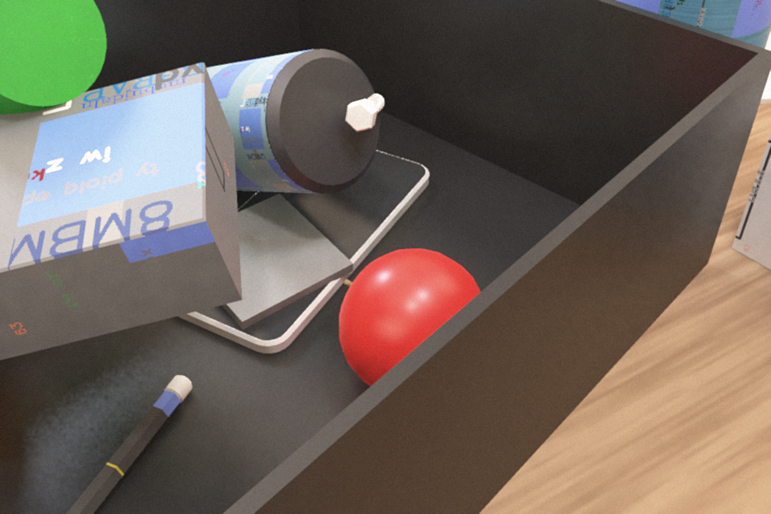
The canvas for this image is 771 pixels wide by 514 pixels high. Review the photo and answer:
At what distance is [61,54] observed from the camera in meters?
0.312

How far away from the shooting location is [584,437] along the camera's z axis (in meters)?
0.361

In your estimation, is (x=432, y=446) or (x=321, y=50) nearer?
(x=432, y=446)

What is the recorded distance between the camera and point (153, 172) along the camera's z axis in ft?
0.901

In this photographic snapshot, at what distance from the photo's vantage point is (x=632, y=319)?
1.240ft

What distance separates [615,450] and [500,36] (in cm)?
22.2

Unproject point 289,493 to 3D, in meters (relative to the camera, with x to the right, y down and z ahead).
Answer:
(-0.023, 0.058, 0.208)

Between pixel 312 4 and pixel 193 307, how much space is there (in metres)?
0.319

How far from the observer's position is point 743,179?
49.6 centimetres

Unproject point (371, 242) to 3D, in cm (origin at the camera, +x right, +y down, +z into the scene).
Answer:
(-0.7, -0.7, 44.2)

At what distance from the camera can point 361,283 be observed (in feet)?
1.142

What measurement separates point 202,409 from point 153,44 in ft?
0.730

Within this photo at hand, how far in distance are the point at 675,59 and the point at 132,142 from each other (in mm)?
245

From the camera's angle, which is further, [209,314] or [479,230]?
[479,230]

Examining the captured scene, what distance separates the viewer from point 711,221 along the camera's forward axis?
0.408 meters

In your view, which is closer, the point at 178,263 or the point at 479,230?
the point at 178,263

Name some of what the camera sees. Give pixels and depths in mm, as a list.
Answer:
- can (295, 121): 379 mm
- bolt (364, 112): 381 mm

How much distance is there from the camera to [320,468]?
215 millimetres
